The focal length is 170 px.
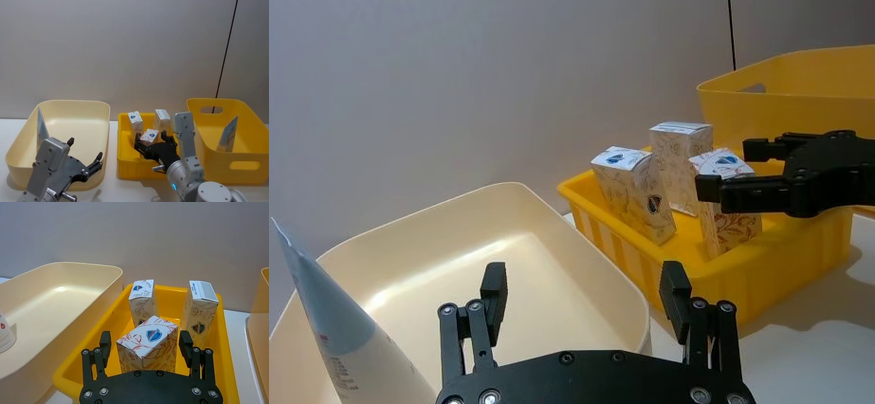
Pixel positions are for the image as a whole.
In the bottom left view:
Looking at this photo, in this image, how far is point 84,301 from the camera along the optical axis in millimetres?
433

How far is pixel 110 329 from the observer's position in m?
0.269

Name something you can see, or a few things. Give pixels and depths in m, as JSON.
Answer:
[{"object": "tipped carton", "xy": [147, 341], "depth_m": 0.163}]

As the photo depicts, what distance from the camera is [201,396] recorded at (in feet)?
0.345

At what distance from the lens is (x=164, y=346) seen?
0.172 meters

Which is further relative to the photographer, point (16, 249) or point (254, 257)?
point (16, 249)

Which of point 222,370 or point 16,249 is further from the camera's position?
point 16,249

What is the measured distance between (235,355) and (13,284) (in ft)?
1.608

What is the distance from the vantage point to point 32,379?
0.193 meters

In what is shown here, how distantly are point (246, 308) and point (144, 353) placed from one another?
0.323 meters

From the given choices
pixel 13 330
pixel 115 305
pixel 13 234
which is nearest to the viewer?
pixel 115 305

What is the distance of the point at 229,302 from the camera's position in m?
0.373

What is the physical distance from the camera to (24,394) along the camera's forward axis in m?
0.192

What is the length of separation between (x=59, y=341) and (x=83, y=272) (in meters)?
0.282

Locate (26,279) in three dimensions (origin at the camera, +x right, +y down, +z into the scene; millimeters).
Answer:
(-277, -58, 416)

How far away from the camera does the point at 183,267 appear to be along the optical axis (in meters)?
0.368

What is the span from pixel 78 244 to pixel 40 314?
0.200 m

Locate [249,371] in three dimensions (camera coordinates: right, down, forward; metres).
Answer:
(0.173, 0.104, 0.247)
